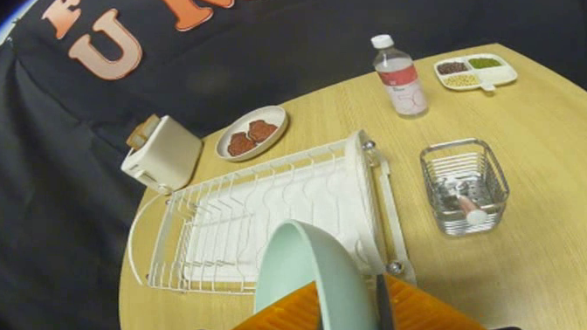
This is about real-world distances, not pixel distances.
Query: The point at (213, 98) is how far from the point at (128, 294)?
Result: Roughly 0.688m in a straight line.
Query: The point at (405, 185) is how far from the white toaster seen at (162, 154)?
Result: Roughly 0.563m in a straight line.
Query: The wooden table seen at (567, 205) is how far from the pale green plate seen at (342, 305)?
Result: Roughly 0.327m in a straight line.
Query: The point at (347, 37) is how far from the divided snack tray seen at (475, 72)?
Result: Roughly 0.335m in a straight line.
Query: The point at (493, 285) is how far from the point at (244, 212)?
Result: Roughly 0.419m in a straight line.
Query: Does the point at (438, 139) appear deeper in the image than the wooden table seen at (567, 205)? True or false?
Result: True
